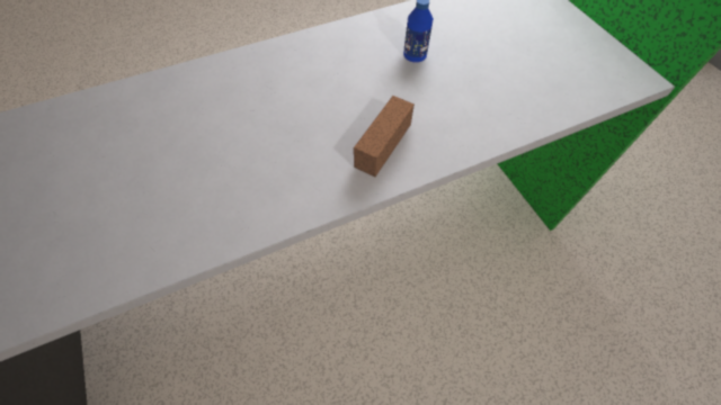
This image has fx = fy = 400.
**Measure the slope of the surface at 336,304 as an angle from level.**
0°

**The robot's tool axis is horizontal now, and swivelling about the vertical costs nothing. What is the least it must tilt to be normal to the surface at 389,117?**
90°

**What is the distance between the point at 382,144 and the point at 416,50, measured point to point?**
33 cm

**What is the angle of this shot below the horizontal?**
59°

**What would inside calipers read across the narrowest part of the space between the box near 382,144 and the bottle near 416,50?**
19 cm

